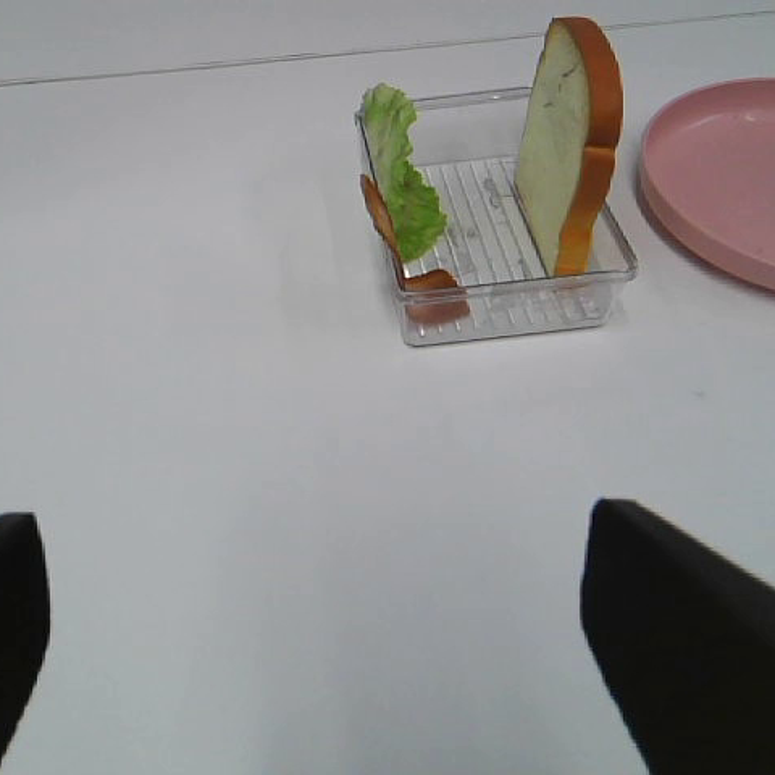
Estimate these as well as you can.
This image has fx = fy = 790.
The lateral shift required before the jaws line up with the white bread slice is 0.15 m to the right.
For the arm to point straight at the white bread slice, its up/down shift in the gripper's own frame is 0.03 m up.
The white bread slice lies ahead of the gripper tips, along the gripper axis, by 0.35 m.
